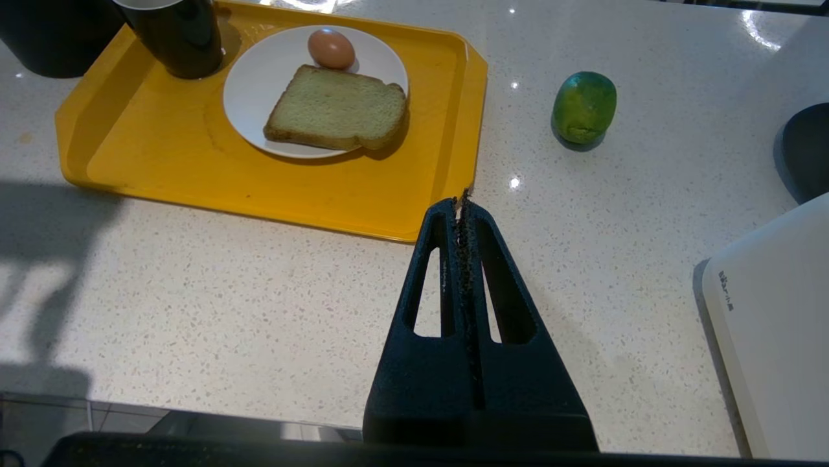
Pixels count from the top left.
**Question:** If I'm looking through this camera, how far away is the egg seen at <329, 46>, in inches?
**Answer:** 18.2 in

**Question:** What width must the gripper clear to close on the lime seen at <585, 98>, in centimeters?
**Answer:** 6.0 cm

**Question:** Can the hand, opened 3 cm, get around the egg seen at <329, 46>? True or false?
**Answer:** false

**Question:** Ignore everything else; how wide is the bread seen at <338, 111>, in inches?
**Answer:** 5.4 in

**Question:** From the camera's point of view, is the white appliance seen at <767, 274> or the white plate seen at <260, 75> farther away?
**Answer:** the white plate

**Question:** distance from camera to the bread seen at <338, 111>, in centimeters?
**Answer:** 43.0 cm

